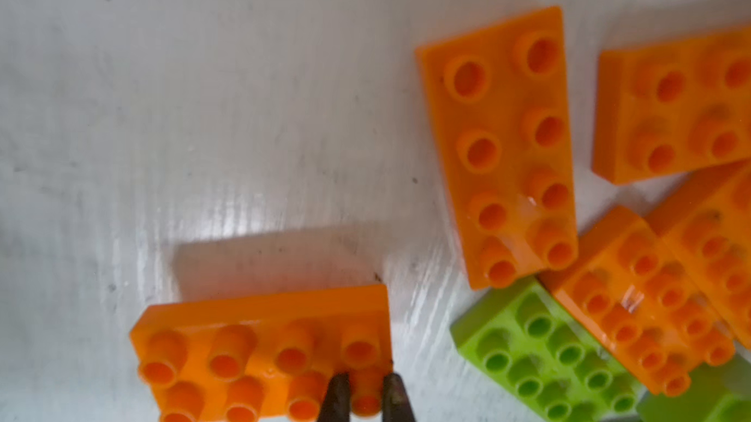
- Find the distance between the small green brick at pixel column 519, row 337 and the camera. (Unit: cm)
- From where the picture was taken, the small green brick at pixel column 519, row 337 is about 11.4 centimetres away.
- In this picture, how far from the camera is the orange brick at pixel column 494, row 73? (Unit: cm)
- The range from the camera to the orange brick at pixel column 494, row 73 is 8.6 centimetres.
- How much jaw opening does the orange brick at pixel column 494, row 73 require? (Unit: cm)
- The orange brick at pixel column 494, row 73 is roughly 3.1 centimetres across.
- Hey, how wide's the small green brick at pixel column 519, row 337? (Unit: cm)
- For the small green brick at pixel column 519, row 337, the width is 2.9 centimetres.
